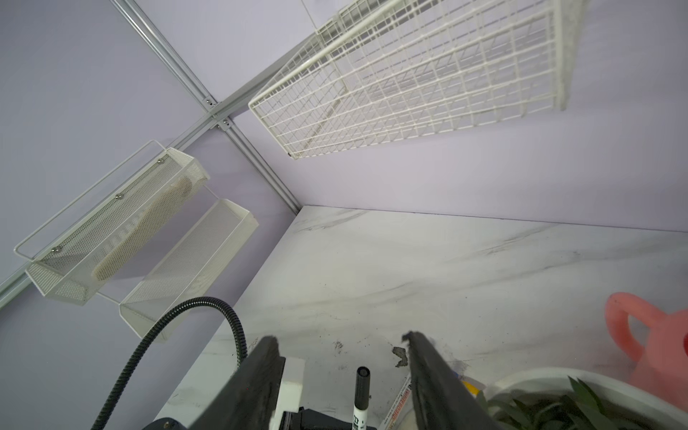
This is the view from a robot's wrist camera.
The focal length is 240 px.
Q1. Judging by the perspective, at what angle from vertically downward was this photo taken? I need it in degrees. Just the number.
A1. 55

